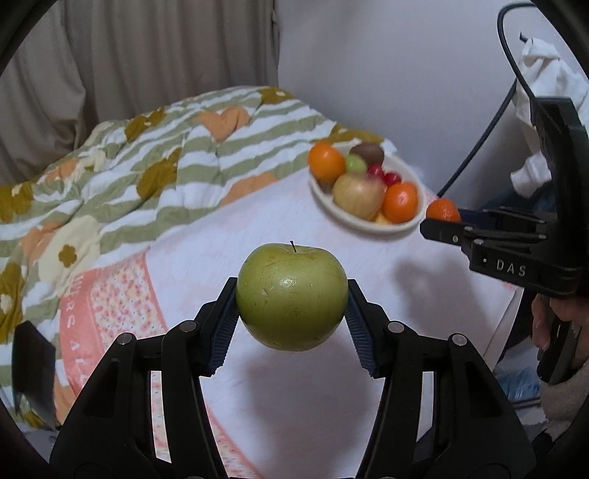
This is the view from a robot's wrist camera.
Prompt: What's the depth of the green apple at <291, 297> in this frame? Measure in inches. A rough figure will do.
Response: 3

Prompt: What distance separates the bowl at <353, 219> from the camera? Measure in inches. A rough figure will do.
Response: 11

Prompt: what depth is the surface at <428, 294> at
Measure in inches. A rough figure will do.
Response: 10

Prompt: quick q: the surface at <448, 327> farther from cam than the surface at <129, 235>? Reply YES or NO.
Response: NO

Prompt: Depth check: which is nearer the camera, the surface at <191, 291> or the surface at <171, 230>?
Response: surface at <191, 291>

